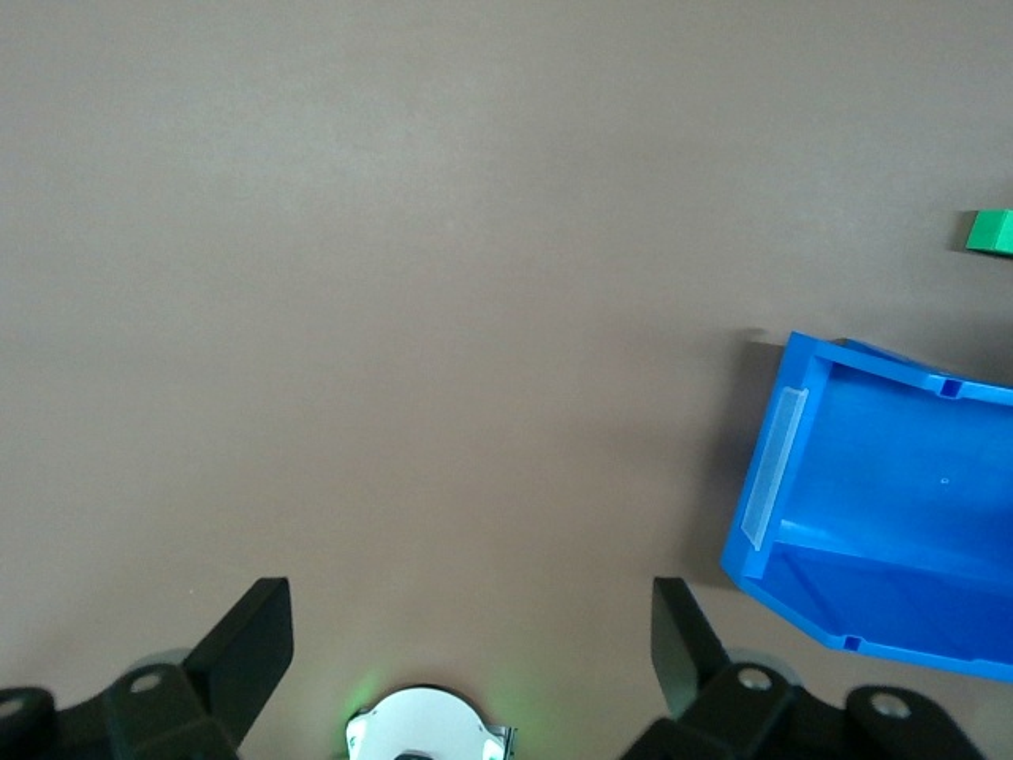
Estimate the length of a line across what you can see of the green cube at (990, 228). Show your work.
Actual size ≈ 3.9 cm
Endpoints: (990, 209), (990, 252)
Size in the image = 252 - 209 = 43 px
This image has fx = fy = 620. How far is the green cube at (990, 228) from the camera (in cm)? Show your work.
Distance = focal length × actual size / size in the image = 620 × 3.9 / 43 = 56.2 cm
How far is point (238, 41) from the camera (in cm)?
55.8
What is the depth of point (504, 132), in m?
0.564
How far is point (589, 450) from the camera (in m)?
0.634
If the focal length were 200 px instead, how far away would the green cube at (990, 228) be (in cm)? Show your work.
Distance = focal length × actual size / size in the image = 200 × 3.9 / 43 = 18.1 cm
